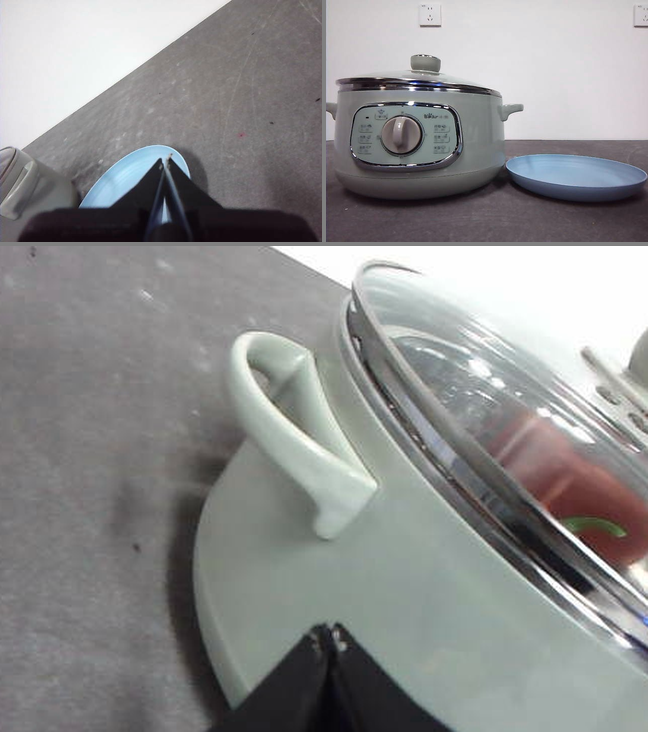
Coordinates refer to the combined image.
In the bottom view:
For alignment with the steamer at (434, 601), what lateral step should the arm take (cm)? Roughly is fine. Right by 3 centimeters
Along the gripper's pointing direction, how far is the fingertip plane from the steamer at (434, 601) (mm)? Roughly 51 millimeters
